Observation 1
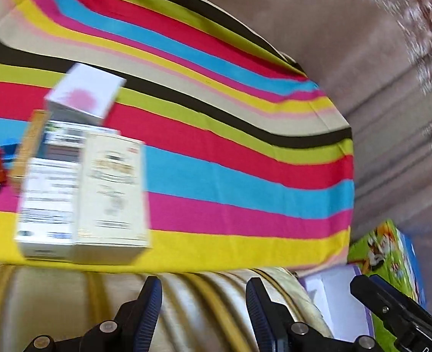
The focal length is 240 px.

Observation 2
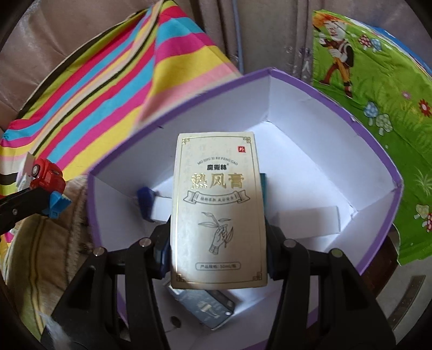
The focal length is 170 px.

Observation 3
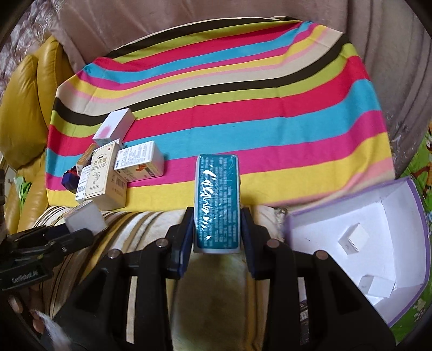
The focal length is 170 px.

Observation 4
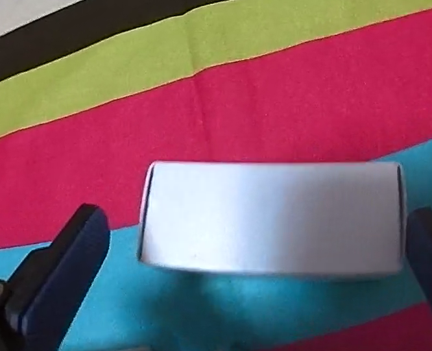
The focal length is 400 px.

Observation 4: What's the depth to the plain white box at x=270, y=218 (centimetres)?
12.0
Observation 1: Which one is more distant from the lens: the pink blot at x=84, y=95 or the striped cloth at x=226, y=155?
striped cloth
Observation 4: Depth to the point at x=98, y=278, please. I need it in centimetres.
17.4
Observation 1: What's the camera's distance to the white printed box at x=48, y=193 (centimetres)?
13.0
